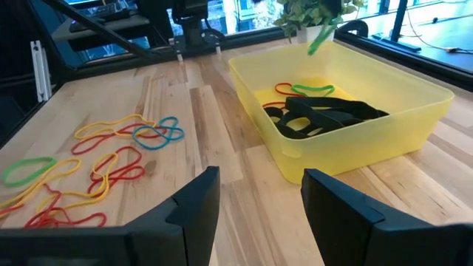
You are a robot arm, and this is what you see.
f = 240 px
The forward distance from the fingertips along the gripper's pointing direction to the yellow bin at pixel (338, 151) is 110 mm.
In this image, the yellow bin sits on the gripper's right.
